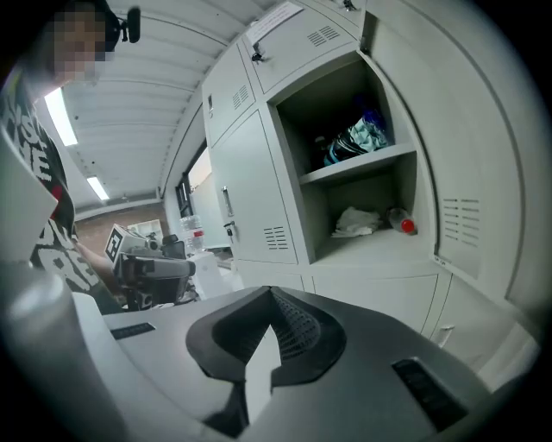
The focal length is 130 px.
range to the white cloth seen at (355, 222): 42.6cm
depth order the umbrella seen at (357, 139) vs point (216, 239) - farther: Point (216, 239)
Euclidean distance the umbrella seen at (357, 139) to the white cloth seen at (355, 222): 30.0cm
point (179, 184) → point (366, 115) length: 424.9cm
